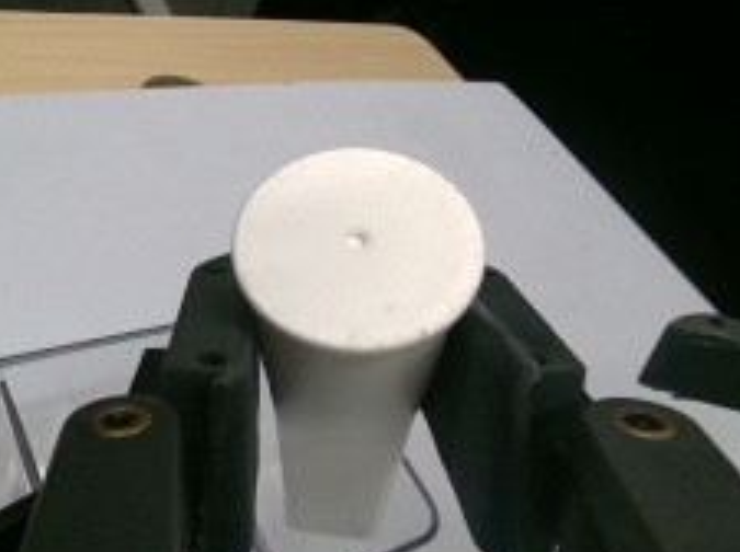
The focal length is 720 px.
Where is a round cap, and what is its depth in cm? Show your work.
Position in the image: (356, 234)
Edge pixels: (235, 249), (481, 249)
Apparent span = 481 - 235 = 246 px
True span ≈ 3.2 cm
Depth = focal length * true span / apparent span = 720 * 3.2 / 246 = 9.4 cm
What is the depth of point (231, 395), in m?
0.081
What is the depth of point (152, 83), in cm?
40.6
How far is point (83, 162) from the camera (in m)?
0.318
